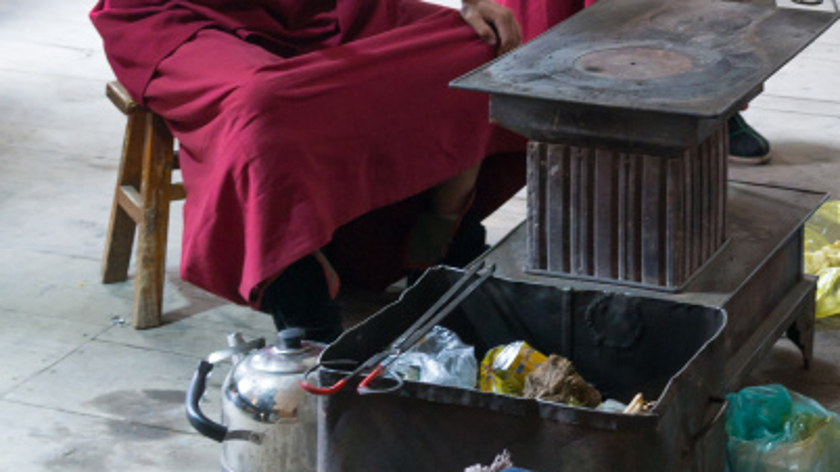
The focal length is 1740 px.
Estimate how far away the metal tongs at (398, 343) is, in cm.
235.9
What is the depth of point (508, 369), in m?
2.447
